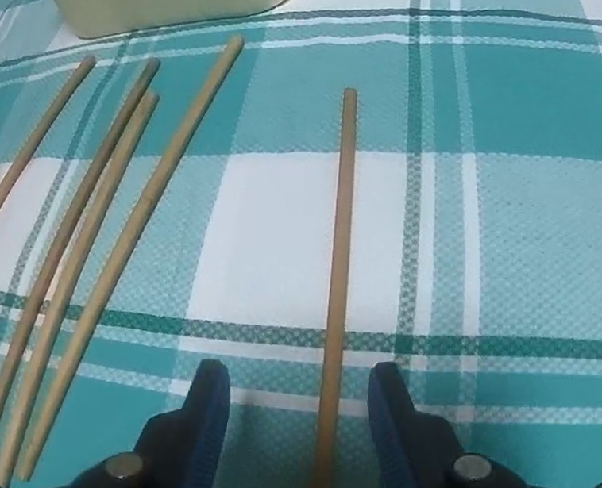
[request] Is the surface at (495, 316) further back in the scene than the surface at (310, 51)?
[reply] no
[request] Could you estimate how far the surface at (572, 28) is from the camera (cm)? Leave out the unit.
[reply] 20.8
[request] Find which of the surface at (104, 139) and the surface at (279, 235) lies farther from the camera.
[reply] surface at (104, 139)
[request] How far from the surface at (104, 139) is the surface at (310, 51) (cm)? Leave out the unit.
[reply] 11.2
[request] distance from camera to the surface at (470, 27) (cm)? Leave out the unit.
[reply] 22.0
